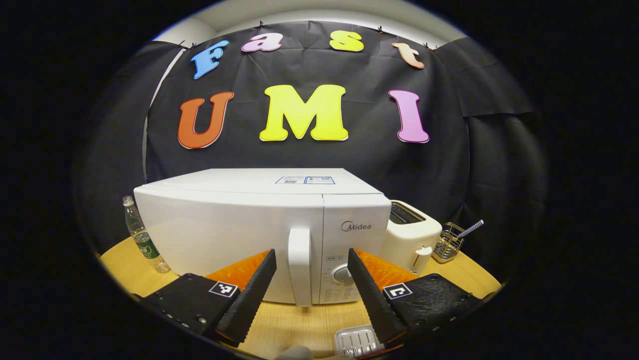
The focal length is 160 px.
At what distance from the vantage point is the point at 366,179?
636 mm

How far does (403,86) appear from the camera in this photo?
1.847 feet

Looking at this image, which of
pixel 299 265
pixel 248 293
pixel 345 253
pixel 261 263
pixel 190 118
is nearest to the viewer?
pixel 248 293

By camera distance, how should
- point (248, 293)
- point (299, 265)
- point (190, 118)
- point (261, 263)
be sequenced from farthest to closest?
point (190, 118), point (299, 265), point (261, 263), point (248, 293)

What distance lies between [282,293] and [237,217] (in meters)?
0.15

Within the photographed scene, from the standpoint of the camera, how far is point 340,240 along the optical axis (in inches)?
6.16

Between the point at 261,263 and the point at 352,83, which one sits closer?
the point at 261,263

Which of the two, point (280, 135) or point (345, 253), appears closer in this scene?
point (345, 253)

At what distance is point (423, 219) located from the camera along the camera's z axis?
0.26 metres

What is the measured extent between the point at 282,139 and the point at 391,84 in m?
0.61

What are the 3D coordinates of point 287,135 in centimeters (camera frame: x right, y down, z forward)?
(-12.2, -21.0, 60.2)

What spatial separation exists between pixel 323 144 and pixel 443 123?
65.7 cm

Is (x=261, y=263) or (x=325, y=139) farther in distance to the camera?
(x=325, y=139)

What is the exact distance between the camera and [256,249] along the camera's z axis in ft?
0.51

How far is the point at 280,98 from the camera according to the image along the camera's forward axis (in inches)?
22.69

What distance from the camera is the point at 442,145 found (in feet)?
1.97

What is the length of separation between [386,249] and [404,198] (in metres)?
0.49

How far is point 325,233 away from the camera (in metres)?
0.15

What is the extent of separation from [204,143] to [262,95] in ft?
1.14

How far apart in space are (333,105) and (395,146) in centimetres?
32.9

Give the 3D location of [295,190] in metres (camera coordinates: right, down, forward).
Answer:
(-0.027, 0.011, 0.186)

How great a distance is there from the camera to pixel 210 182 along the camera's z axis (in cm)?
21.4

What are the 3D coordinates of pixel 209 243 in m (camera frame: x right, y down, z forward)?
(-0.137, 0.088, 0.154)
